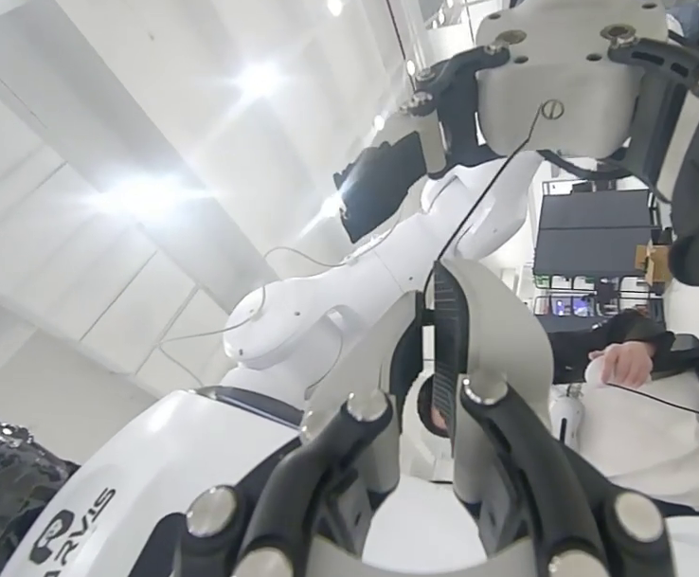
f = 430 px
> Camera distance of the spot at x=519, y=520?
Around 7 cm
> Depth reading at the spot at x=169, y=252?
Around 440 cm
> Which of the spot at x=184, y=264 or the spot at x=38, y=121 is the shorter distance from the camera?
The spot at x=38, y=121
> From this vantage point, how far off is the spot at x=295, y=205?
Around 506 cm
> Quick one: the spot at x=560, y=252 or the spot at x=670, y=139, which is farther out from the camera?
The spot at x=560, y=252
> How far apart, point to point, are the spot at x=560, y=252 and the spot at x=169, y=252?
Around 407 cm
